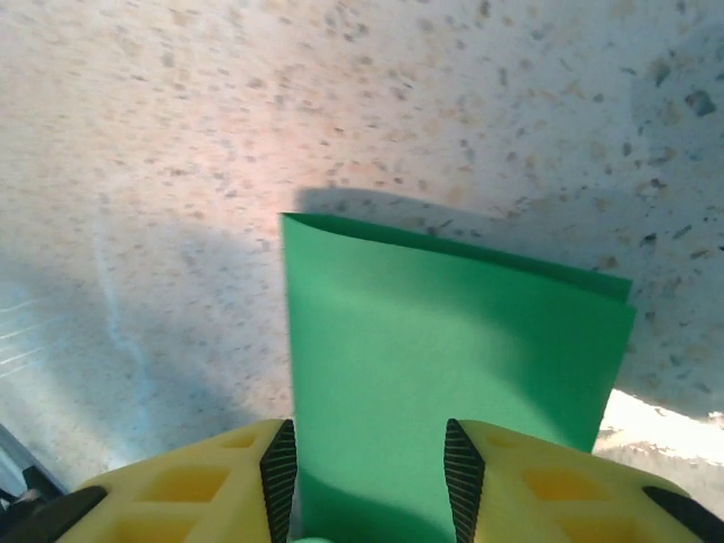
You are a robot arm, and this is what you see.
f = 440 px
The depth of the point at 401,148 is 4.4 inches.
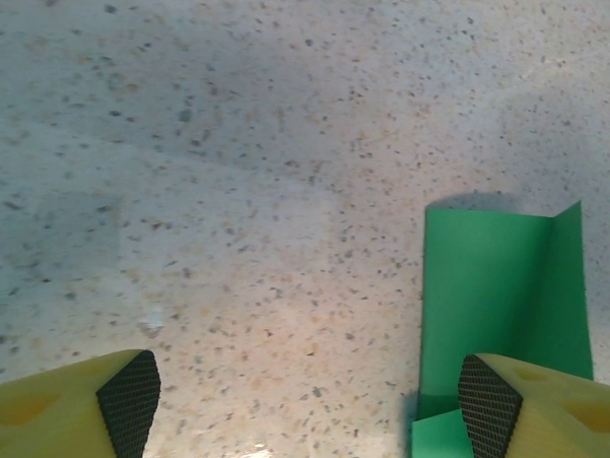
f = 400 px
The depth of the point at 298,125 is 6.3 inches.
